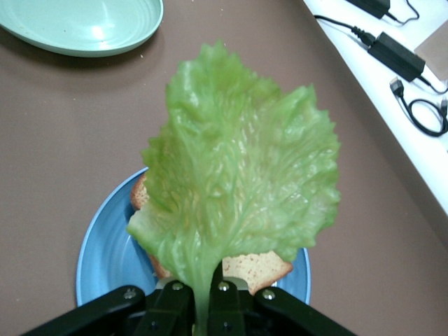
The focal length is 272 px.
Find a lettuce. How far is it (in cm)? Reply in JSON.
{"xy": [238, 182], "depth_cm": 12.3}
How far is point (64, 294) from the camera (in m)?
0.208
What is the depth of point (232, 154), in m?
0.123
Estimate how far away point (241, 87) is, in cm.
12.3
